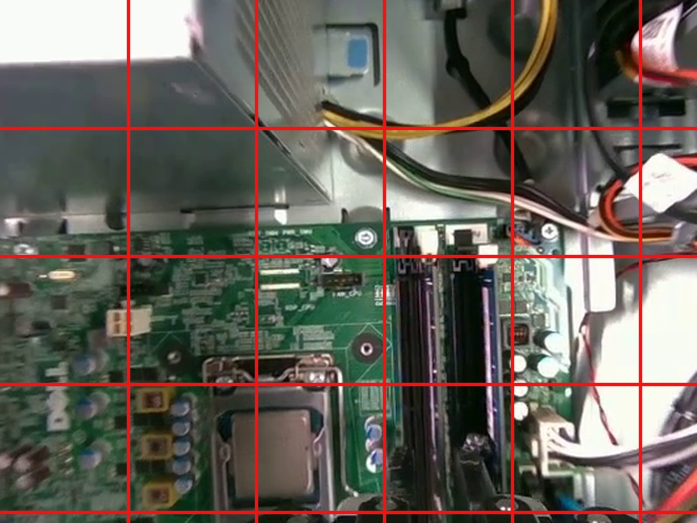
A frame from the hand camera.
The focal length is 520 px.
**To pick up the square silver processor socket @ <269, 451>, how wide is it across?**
3.1 cm

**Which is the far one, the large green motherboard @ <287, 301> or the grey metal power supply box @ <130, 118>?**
the large green motherboard

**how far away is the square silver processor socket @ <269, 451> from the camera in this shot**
19.7 cm

